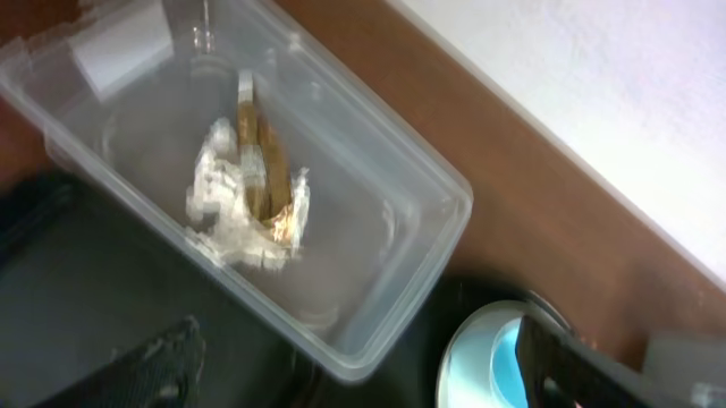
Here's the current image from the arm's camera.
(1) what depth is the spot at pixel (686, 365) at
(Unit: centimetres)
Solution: Approx. 44.0 cm.
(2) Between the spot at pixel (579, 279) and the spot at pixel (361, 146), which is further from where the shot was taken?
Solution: The spot at pixel (579, 279).
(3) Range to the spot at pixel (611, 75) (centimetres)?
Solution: Approx. 42.6 cm.
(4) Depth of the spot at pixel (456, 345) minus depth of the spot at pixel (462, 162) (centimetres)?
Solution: Approx. -9.8 cm.
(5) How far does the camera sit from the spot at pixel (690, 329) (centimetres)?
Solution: Approx. 53.0 cm.
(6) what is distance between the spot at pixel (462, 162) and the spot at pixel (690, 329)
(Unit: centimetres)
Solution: Approx. 42.4 cm.
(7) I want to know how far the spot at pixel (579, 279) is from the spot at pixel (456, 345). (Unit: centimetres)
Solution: Approx. 22.4 cm.
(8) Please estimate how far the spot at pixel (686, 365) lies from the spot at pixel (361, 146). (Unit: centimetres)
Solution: Approx. 47.1 cm.
